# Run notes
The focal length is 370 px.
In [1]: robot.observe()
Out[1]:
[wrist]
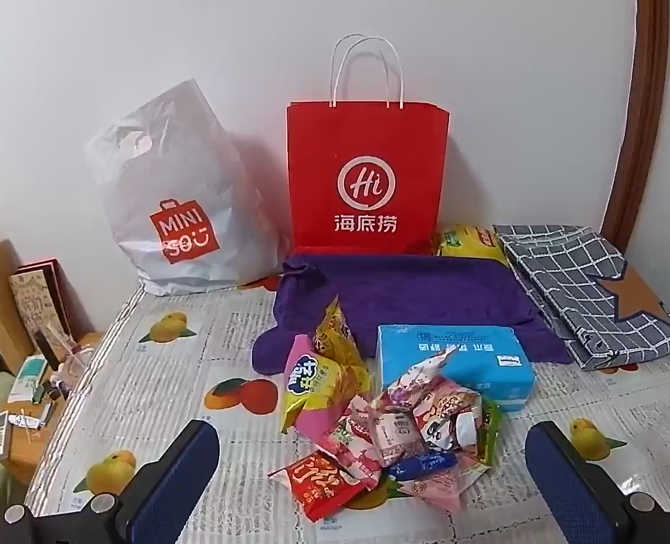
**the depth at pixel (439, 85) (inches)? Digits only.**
22.0

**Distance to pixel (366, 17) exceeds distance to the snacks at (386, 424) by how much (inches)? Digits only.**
8.1

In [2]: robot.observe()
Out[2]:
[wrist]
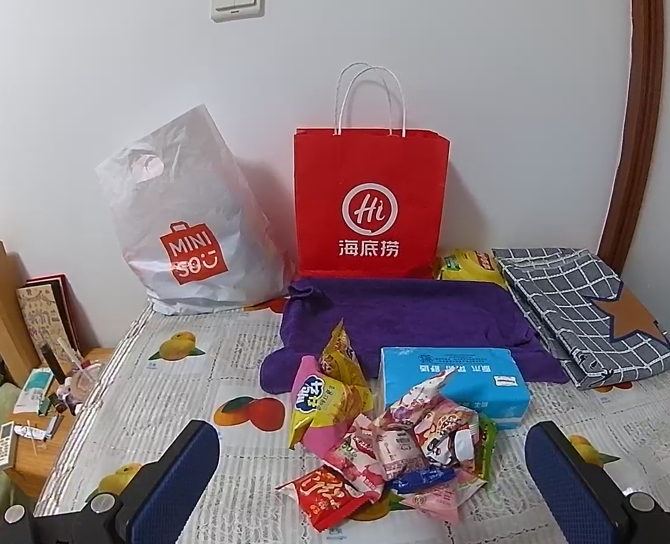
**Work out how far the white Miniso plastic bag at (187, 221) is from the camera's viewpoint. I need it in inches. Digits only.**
19.8

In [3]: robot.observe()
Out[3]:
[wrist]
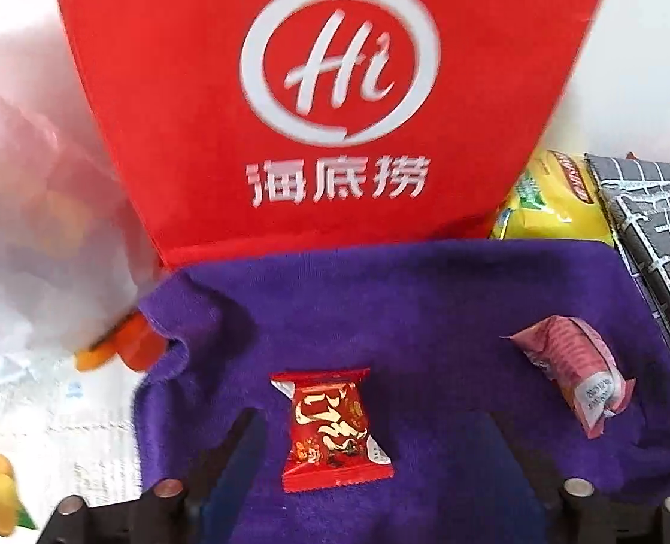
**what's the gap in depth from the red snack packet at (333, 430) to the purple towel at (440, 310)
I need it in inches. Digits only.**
2.6

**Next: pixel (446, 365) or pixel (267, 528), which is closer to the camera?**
pixel (267, 528)

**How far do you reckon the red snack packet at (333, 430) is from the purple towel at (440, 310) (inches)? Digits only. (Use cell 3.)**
4.3

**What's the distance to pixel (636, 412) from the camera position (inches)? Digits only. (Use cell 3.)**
7.0

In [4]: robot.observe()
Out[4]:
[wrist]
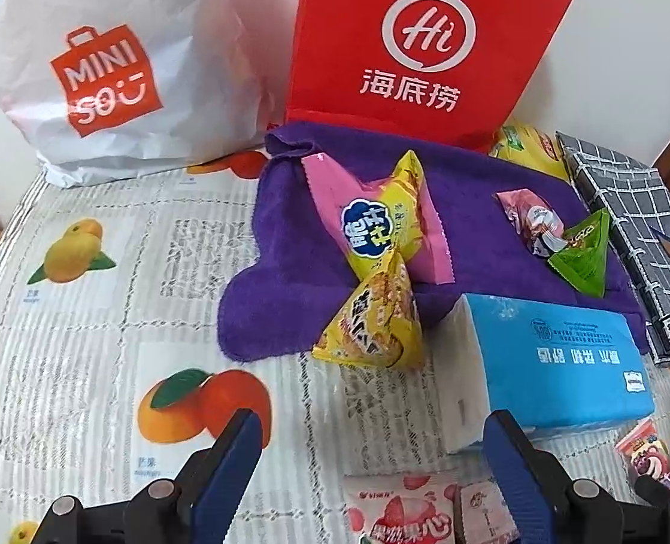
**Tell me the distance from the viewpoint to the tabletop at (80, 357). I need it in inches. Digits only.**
7.8

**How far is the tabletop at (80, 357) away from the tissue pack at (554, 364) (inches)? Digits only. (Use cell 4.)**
11.8

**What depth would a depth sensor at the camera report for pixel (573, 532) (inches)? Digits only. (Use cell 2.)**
2.3

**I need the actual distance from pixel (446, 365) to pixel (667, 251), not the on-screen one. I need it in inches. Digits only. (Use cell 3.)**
8.5

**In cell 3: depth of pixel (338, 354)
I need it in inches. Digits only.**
8.7

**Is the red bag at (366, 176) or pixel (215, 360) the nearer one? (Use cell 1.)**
pixel (215, 360)

